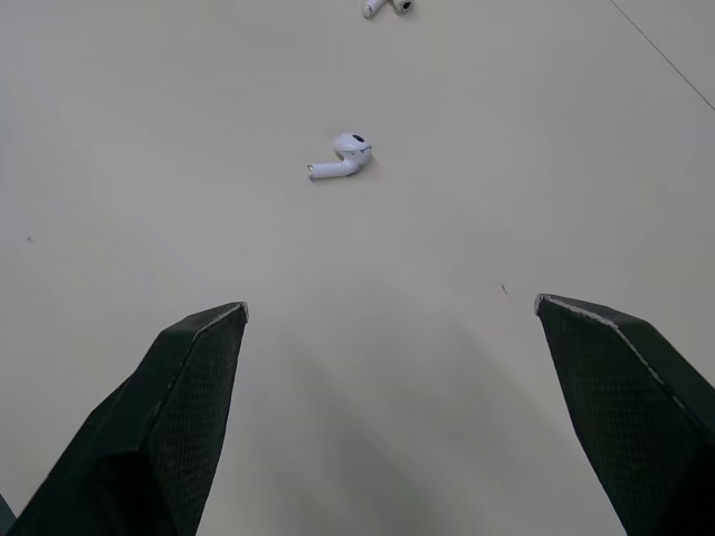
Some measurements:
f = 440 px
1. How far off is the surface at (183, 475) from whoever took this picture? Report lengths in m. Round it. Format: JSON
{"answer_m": 0.07}
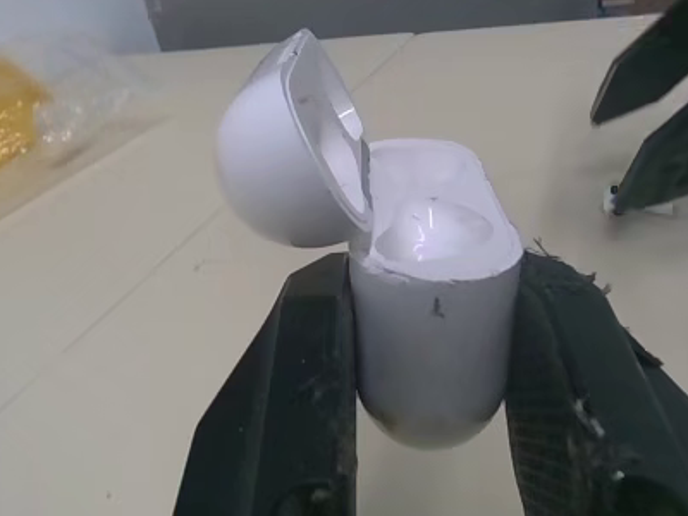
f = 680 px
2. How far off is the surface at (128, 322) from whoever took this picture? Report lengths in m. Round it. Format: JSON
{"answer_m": 0.30}
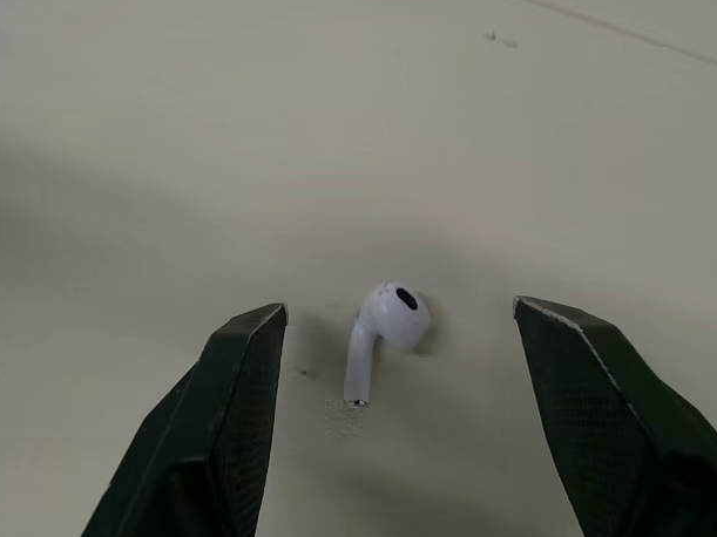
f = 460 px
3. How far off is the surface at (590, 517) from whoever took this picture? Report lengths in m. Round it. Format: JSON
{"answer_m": 0.07}
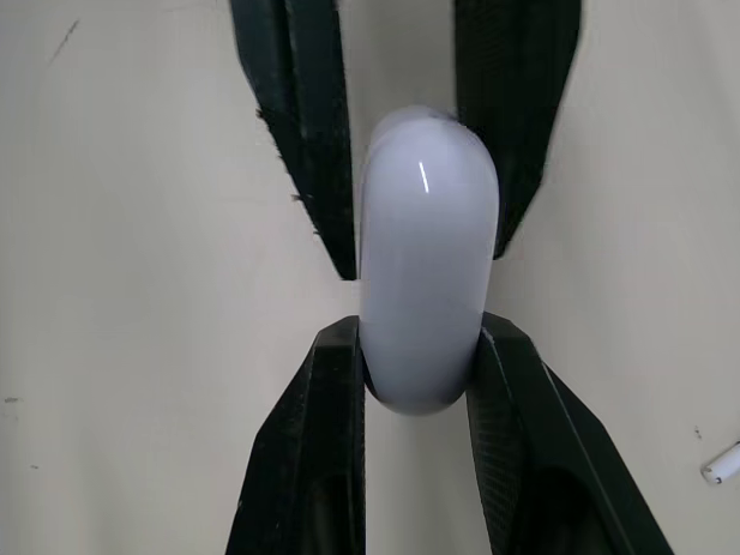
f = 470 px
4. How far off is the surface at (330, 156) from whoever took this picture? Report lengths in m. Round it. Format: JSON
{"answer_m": 0.07}
